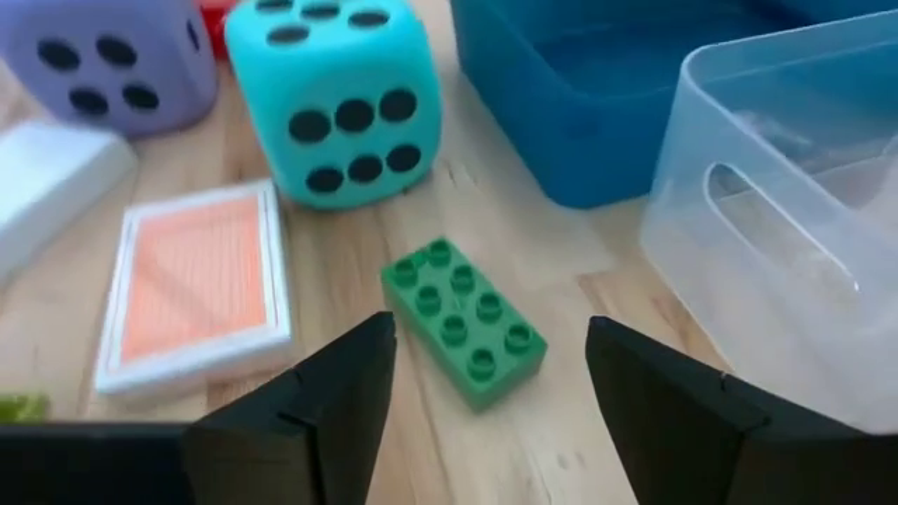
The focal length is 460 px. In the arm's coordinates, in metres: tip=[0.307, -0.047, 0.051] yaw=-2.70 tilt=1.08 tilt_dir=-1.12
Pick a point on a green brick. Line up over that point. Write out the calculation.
Green brick: pixel (484, 342)
Where the gripper would land: (485, 436)
Gap right in the image ≈ 0.000 m
Gap up in the image ≈ 0.025 m
Image right, in the arm's axes = (cos(yaw), sin(yaw)) = (cos(-2.70), sin(-2.70)) = (-0.904, -0.427)
Image up, in the arm's axes = (-sin(yaw), cos(yaw)) = (0.427, -0.904)
Move = gap right × image right + gap up × image up = 0.000 × (-0.904, -0.427) + 0.025 × (0.427, -0.904) = (0.011, -0.023) m
Target = tip + move = (0.307, -0.047) + (0.011, -0.023) = (0.318, -0.070) m
Distance to move = √(0.011² + (-0.023)²) = 0.025 m
Lined up already (within 0.02 m)? 0.025 ≥ 0.02, so no
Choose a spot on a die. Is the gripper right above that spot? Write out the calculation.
Die: pixel (331, 61)
Where the gripper would land: (485, 436)
Gap right in the image ≈ -0.057 m
Gap up in the image ≈ 0.112 m
Image right, in the arm's axes = (cos(yaw), sin(yaw)) = (cos(-2.70), sin(-2.70)) = (-0.904, -0.427)
Image up, in the arm's axes = (-sin(yaw), cos(yaw)) = (0.427, -0.904)
Move = gap right × image right + gap up × image up = -0.057 × (-0.904, -0.427) + 0.112 × (0.427, -0.904) = (0.099, -0.077) m
Target = tip + move = (0.307, -0.047) + (0.099, -0.077) = (0.406, -0.124) m
Distance to move = √(0.099² + (-0.077)²) = 0.125 m
Lined up (within 0.02 m)? 0.125 ≥ 0.02, so no
